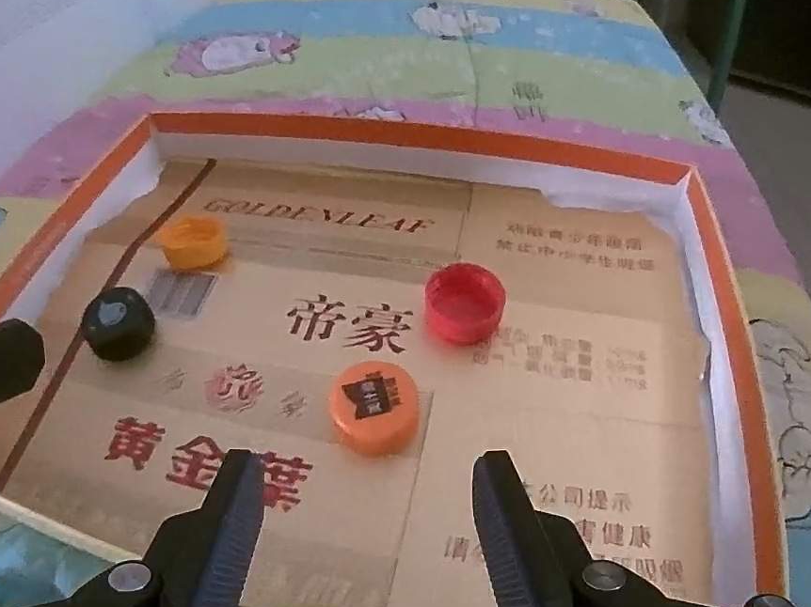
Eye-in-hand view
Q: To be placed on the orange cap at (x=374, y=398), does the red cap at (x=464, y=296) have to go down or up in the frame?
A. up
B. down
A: B
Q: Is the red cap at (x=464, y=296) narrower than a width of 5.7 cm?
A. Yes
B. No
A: A
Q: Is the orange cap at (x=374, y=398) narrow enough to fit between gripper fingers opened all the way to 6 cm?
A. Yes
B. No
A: A
